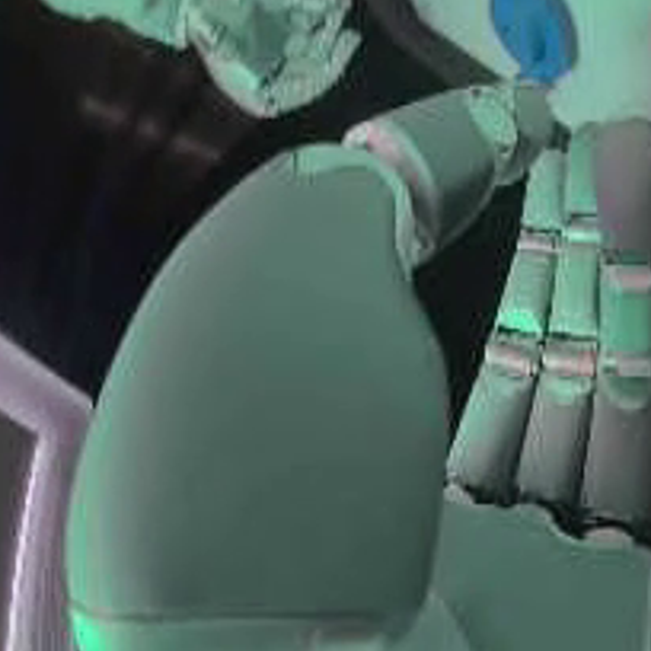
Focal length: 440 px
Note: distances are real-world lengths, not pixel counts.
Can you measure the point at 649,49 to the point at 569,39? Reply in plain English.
Around 46 millimeters.

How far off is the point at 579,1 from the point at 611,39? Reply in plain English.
Best guess: 19 millimeters.

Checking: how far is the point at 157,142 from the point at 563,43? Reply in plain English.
It comes to 1163 millimeters.

